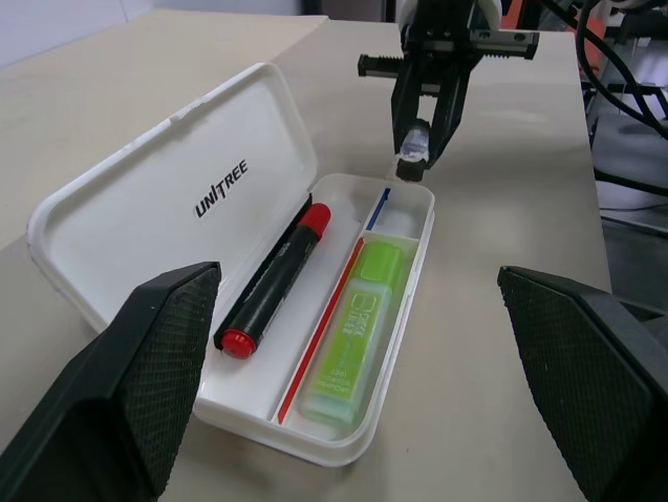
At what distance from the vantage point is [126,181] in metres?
0.164

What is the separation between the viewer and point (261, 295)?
21.3cm

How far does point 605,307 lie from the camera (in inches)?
2.80

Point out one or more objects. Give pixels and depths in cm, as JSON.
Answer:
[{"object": "red marker", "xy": [273, 278], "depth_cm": 22.2}, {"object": "pencil case", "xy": [155, 210], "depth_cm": 17.6}]

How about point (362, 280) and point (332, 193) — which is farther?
point (332, 193)

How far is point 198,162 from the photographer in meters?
0.197

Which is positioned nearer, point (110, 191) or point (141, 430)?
point (141, 430)

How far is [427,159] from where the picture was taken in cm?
24.9

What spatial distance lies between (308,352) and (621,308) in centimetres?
14.8

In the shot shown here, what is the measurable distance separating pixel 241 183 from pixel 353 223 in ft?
0.303

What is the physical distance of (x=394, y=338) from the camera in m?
0.203

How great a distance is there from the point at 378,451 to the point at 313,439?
0.104 ft

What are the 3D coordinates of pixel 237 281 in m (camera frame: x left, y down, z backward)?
(0.051, 0.016, -0.218)

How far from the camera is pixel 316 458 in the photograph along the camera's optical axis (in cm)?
16.5

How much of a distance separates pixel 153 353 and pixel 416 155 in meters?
0.212

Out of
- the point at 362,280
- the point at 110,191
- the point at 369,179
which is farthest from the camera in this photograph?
the point at 369,179

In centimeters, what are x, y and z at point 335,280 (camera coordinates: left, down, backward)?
(-0.1, 1.8, -24.5)

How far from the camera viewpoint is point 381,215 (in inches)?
11.43
